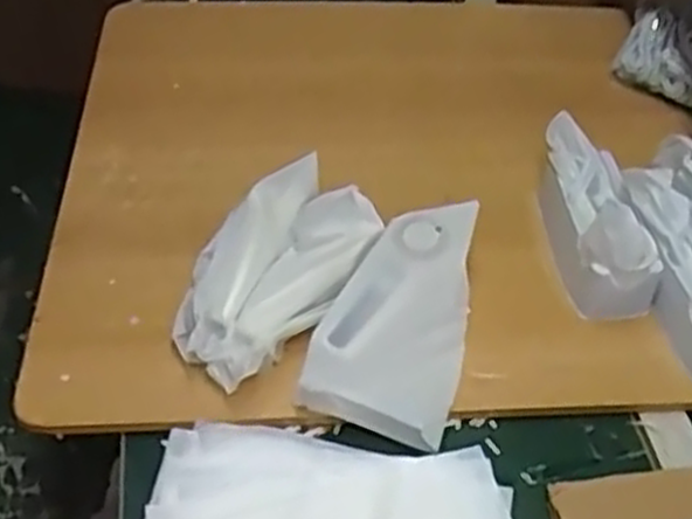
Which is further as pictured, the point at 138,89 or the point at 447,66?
the point at 447,66

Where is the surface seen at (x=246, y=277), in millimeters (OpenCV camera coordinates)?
(-81, 15, 746)

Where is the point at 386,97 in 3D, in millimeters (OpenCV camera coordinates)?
(43, -174, 980)

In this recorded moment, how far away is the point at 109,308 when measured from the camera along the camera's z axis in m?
0.779

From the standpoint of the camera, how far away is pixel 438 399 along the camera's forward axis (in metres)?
0.718

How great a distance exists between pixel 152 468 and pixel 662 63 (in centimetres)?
69.6

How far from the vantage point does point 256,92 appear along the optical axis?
948mm

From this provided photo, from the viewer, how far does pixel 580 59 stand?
1065mm

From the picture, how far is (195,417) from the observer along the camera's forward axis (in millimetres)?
707

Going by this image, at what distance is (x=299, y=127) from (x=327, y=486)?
412 mm

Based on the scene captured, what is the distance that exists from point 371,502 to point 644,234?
0.323 m

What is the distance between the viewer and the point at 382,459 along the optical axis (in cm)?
68.8

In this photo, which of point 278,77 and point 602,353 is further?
point 278,77

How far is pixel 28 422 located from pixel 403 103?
502mm

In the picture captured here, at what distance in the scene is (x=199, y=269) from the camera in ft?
2.537

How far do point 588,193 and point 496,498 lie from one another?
30.3cm

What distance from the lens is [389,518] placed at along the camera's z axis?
0.652 metres

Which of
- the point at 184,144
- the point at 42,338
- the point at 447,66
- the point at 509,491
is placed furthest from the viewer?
the point at 447,66

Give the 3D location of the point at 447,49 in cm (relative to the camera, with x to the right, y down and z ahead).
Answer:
(11.5, -23.8, 103.4)

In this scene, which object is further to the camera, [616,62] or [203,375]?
[616,62]

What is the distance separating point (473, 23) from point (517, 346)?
0.485m

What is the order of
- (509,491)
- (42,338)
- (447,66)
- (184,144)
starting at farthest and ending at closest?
(447,66), (184,144), (42,338), (509,491)

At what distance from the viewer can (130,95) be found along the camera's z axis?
92.4 centimetres
